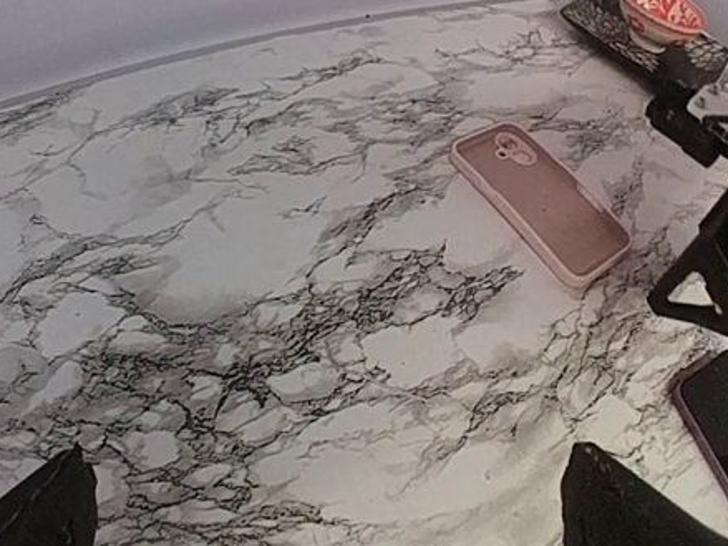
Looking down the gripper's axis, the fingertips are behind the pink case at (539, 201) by 306 millimetres.
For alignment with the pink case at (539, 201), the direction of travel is right.
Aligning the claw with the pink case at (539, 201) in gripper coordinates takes 164 millimetres to the right and 85 millimetres down.
